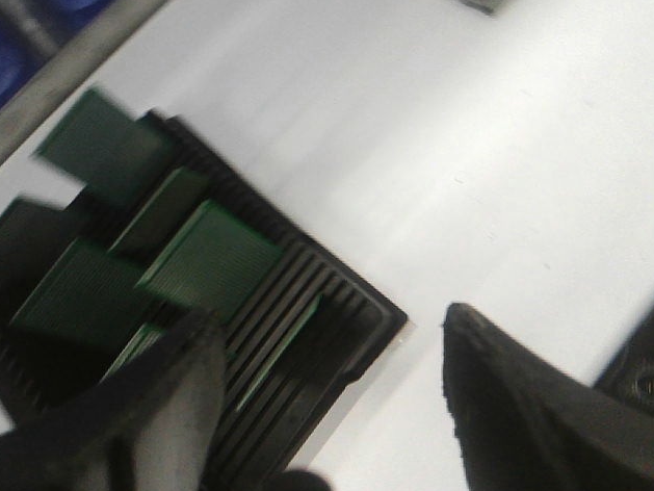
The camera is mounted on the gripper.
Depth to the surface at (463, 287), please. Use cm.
About 34.4cm
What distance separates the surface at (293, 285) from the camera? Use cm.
About 33.6cm
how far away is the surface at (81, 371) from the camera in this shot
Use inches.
About 12.9in
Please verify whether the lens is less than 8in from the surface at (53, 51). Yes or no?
No
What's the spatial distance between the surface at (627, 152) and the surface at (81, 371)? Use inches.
About 15.0in
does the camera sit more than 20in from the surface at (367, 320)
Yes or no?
No
